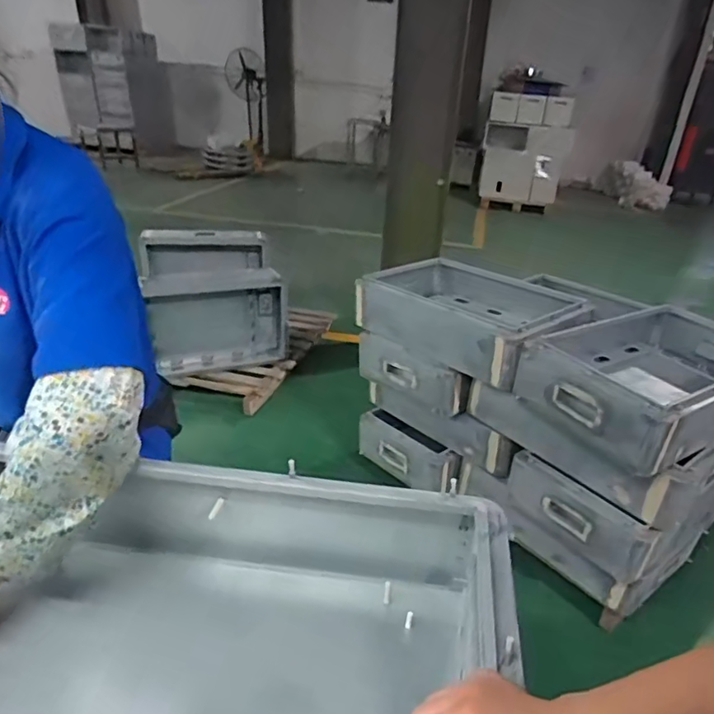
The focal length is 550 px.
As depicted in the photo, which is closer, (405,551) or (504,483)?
(405,551)

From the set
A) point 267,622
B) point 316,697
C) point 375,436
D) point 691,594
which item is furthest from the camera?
point 375,436

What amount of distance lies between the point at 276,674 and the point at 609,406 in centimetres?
90.1

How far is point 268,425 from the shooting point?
94.37 inches

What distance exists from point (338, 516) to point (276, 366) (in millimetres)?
1970

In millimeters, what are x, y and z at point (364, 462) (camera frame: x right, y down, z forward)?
(31, 400, 2019)

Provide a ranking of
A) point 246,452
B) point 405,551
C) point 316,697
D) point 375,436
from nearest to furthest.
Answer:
1. point 316,697
2. point 405,551
3. point 375,436
4. point 246,452

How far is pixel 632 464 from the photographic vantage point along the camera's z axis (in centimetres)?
114.4

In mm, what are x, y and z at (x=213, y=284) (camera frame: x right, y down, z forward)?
(-609, -298, 2484)

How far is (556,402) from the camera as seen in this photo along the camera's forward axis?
1256 millimetres

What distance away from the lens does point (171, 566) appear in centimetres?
67.4

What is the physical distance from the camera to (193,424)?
2.31 m

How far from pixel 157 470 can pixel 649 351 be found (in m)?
1.48

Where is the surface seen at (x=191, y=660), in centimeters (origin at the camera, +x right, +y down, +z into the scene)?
(-17.1, 31.7, 55.5)

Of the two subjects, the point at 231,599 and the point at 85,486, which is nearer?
the point at 85,486

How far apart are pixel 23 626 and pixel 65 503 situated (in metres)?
0.16

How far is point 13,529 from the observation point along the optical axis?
547 millimetres

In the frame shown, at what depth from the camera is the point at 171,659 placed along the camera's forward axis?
21.87 inches

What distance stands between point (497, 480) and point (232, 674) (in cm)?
119.5

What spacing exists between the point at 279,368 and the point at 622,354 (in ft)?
4.92

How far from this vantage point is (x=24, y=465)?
0.54 metres

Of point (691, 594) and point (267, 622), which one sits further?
point (691, 594)

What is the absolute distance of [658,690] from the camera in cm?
33.2
